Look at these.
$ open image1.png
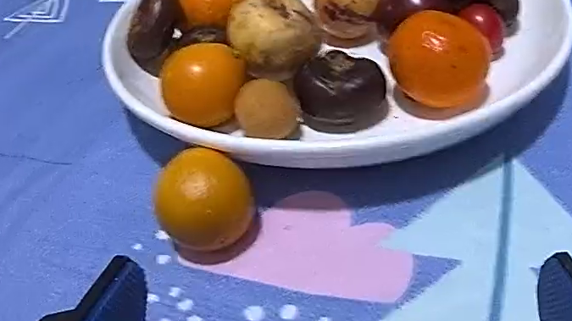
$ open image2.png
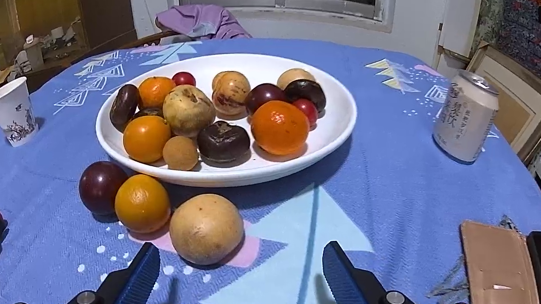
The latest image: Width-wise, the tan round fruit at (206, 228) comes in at 44 millimetres.
